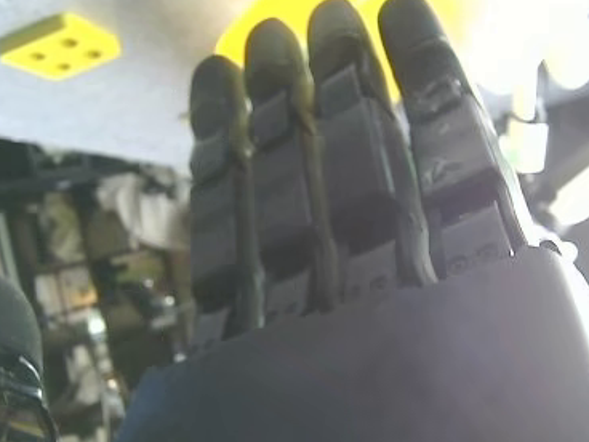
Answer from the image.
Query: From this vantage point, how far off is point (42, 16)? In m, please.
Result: 0.229 m.
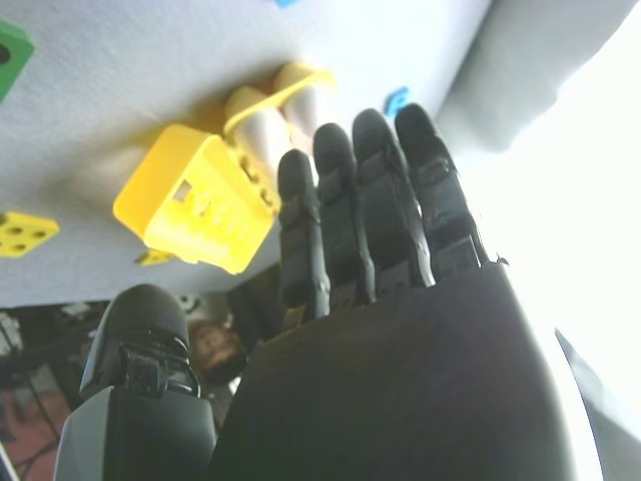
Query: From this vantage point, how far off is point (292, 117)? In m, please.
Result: 0.245 m.
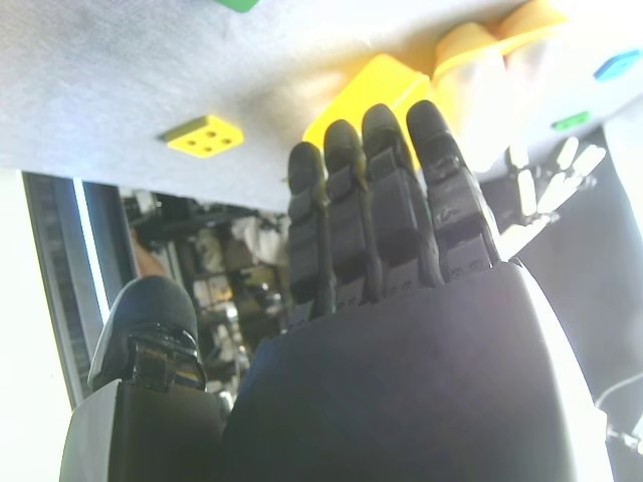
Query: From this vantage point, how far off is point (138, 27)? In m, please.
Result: 0.147 m.
